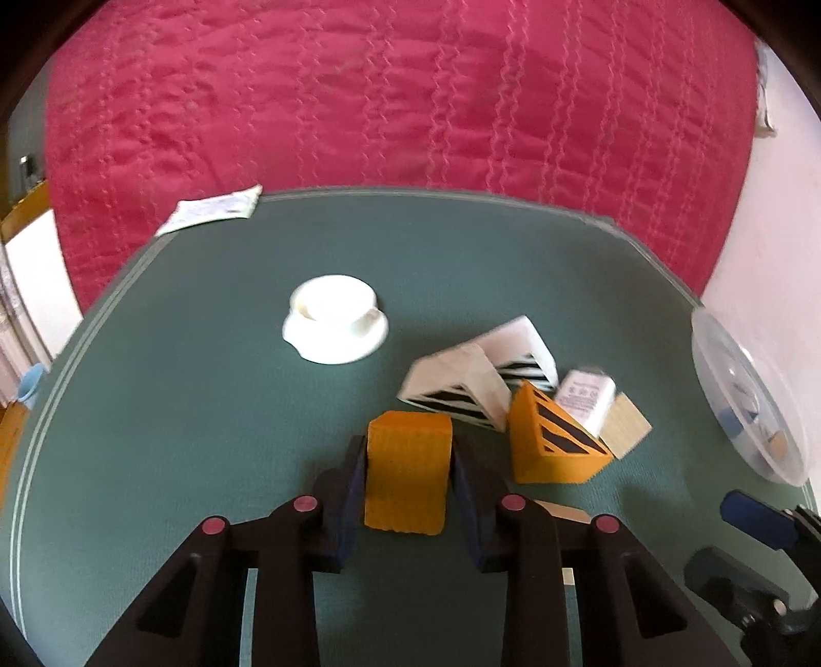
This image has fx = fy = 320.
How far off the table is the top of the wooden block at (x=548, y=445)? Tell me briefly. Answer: Its top is 29 mm up.
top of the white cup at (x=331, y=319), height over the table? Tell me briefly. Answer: Its top is 24 mm up.
